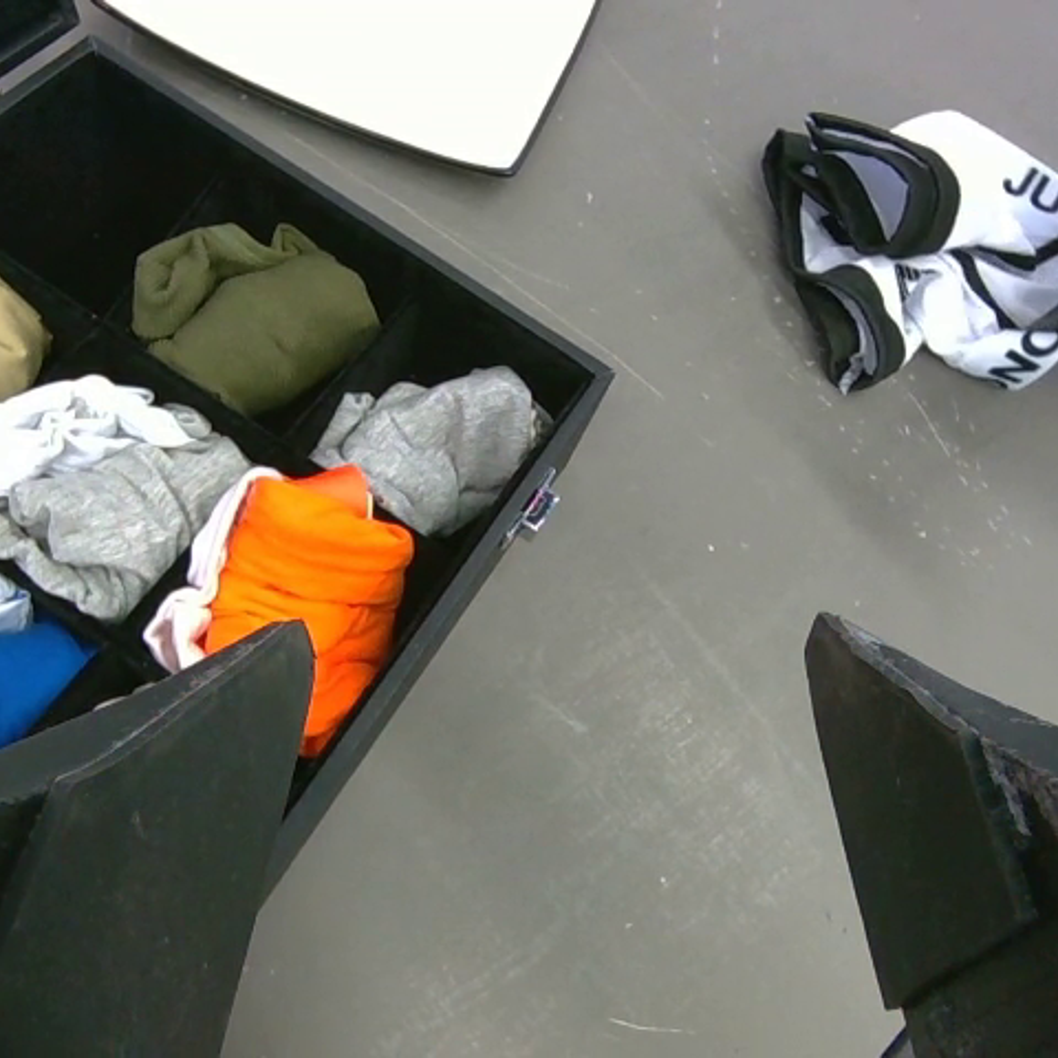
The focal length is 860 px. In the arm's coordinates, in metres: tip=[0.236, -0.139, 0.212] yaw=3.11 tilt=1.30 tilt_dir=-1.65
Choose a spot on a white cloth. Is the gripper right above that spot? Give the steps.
White cloth: pixel (60, 428)
Going straight down, the gripper lands at: (457, 792)
Offset right in the picture: about -0.142 m
Offset up in the picture: about 0.102 m
Picture right, in the arm's axes = (cos(yaw), sin(yaw)) = (cos(3.11), sin(3.11)) = (-1.000, 0.032)
Picture up, in the arm's axes = (-sin(yaw), cos(yaw)) = (-0.032, -1.000)
Move = offset right * picture right + offset up * picture up = -0.142 * (-1.000, 0.032) + 0.102 * (-0.032, -1.000) = (0.139, -0.107) m
Target = tip + move = (0.236, -0.139) + (0.139, -0.107) = (0.375, -0.246) m
Length of the move = sqrt(0.139^2 + (-0.107)^2) = 0.175 m
Lined up (within 0.02 m)? 0.175 >= 0.02, so no
